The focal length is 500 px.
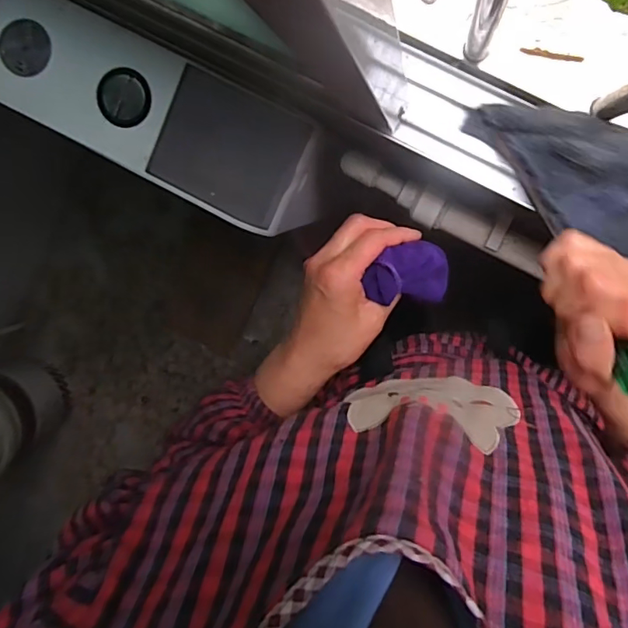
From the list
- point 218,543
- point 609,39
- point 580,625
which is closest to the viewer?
point 580,625

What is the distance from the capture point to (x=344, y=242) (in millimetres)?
388

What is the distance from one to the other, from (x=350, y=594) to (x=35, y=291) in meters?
1.608

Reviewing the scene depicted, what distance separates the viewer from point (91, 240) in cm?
157.3

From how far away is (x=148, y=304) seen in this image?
5.122 feet

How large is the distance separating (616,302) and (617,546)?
0.394ft

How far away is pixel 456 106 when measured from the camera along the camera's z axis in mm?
385

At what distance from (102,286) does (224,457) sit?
146.5 centimetres

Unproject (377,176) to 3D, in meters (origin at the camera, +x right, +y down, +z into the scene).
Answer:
(0.064, -0.139, 0.487)

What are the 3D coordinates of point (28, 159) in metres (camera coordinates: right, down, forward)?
(-0.776, -0.429, 1.403)

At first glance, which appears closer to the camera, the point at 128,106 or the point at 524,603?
the point at 524,603

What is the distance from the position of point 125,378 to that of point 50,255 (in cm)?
42.9

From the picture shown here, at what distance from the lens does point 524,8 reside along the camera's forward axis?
36.8cm

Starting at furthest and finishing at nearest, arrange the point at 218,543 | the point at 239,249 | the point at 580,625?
the point at 239,249 > the point at 218,543 > the point at 580,625

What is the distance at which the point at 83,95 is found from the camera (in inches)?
19.07

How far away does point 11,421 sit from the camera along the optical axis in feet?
4.810

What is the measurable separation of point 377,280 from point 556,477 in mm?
179

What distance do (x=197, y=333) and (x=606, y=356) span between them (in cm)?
140.5

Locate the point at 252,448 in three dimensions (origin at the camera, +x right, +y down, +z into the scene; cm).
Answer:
(-3.4, 7.4, 29.8)

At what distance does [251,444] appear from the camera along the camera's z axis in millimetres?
303

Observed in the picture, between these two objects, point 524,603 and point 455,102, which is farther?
point 455,102

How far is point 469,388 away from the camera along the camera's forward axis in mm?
358

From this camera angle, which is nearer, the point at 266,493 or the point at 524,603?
the point at 524,603
